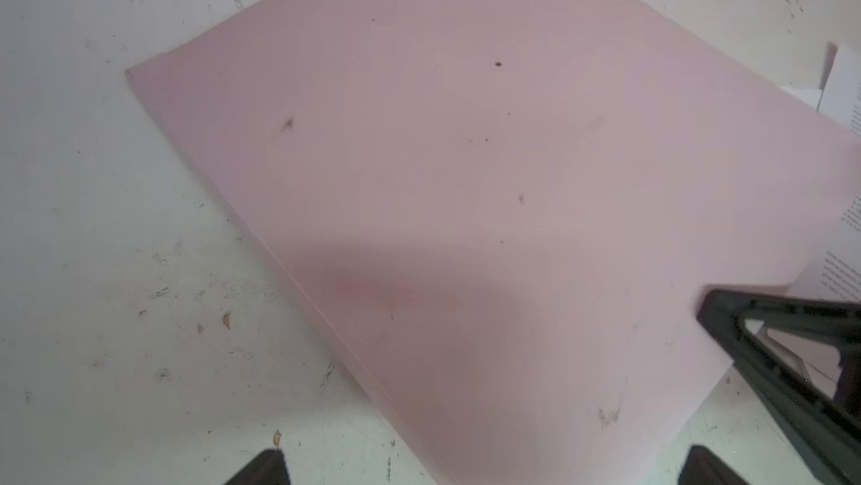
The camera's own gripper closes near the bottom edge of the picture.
Prompt: does the gripper's pointing line pass within 0.8 in of the pale pink plastic folder at column 494, row 164
Response: no

Prompt: how far is the pale pink plastic folder at column 494, row 164 in front of gripper along the direction its pointing
Tell me briefly.
Response: 5.1 in or so.

